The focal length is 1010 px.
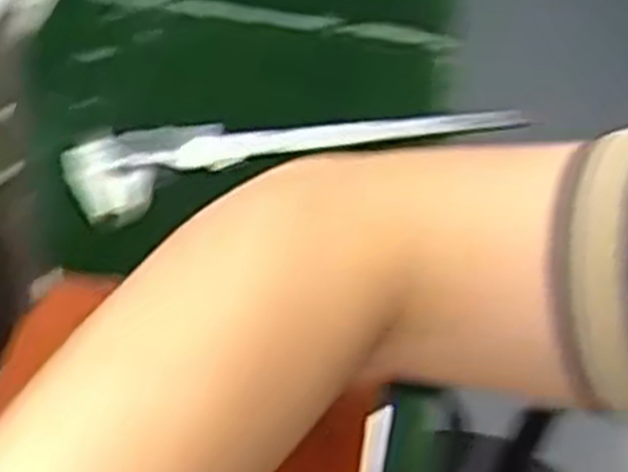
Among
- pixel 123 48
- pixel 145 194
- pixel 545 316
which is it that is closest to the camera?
pixel 545 316

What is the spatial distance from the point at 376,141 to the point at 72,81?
0.209m

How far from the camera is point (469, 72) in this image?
0.762 metres

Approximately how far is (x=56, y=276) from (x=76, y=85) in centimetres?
30.6

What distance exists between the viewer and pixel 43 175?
23.07 inches

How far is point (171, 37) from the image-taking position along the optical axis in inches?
28.71

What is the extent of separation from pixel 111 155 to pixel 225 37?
17.7cm

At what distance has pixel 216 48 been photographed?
73.9 cm

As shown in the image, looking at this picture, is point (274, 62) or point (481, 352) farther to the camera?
point (274, 62)

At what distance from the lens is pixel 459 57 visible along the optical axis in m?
0.754

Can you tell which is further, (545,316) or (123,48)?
(123,48)

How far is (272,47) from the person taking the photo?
2.428ft

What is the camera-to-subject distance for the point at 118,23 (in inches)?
28.74

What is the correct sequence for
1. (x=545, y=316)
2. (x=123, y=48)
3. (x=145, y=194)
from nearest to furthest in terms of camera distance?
(x=545, y=316)
(x=145, y=194)
(x=123, y=48)

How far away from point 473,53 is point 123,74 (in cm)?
25.4

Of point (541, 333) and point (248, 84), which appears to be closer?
point (541, 333)

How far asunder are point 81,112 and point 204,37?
0.125m

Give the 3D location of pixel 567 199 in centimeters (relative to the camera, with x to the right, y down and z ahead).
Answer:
(7.2, -1.0, 29.9)

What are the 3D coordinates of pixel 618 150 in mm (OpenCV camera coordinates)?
(86, -24, 302)

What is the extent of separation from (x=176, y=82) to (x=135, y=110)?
45 mm

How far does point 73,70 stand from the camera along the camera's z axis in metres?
0.675

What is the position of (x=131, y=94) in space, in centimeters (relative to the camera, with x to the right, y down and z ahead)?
(-12.9, -10.0, 70.4)

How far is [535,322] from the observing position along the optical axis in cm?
29.3
